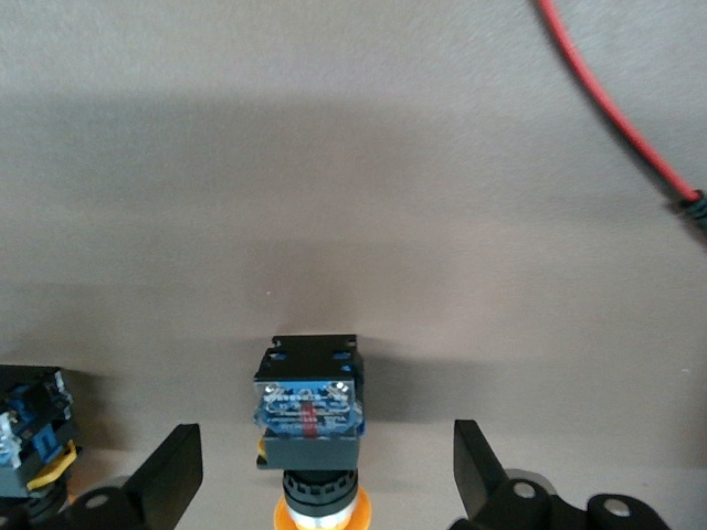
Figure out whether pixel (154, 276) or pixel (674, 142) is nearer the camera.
Pixel (674, 142).
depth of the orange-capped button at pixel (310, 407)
It's roughly 141 mm from the lens.
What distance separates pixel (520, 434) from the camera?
I'd say 177 mm.
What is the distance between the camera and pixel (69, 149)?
137 mm or so.
